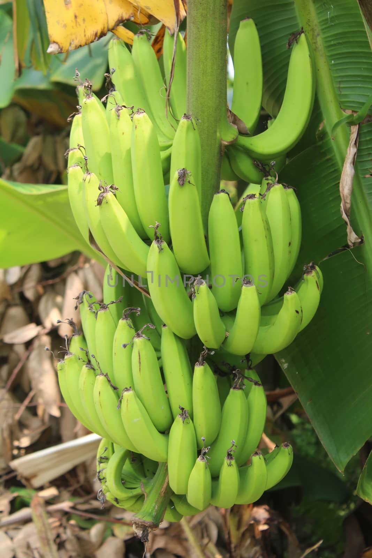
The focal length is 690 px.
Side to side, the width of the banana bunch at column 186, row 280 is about 276mm.
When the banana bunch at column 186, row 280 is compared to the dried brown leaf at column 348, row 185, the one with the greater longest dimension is the banana bunch.
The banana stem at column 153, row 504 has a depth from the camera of 799mm.
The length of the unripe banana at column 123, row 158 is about 173mm.
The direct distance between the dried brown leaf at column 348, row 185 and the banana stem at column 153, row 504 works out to 444mm.
